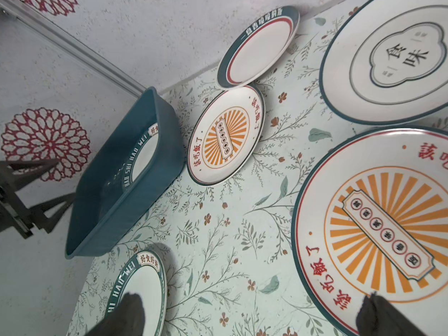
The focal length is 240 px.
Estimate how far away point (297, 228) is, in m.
0.257
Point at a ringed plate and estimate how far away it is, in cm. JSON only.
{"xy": [226, 133], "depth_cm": 41.6}
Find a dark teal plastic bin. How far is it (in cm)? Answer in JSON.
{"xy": [107, 197], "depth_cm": 64.4}
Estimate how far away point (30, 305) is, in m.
0.550
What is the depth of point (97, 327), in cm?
7.3
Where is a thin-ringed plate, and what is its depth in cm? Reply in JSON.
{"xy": [431, 36], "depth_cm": 25.1}
